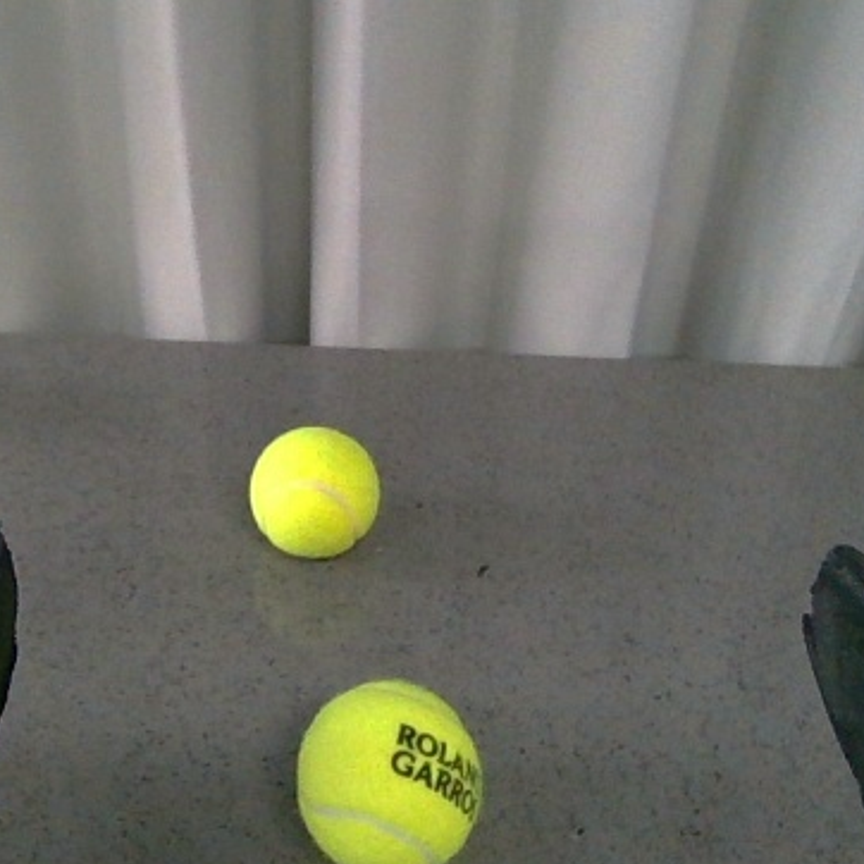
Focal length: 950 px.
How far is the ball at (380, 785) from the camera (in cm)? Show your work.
Physical size ≈ 6.4 cm
Edge pixels: (307, 822), (471, 740)
Size in the image = √((471 − 307)² + (822 − 740)²) = 183 px
Depth = focal length × physical size ÷ size in the image = 950 × 6.4 ÷ 183 = 33.2 cm
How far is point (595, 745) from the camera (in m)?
0.40
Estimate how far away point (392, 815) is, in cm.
31.5
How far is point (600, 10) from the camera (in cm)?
57.6
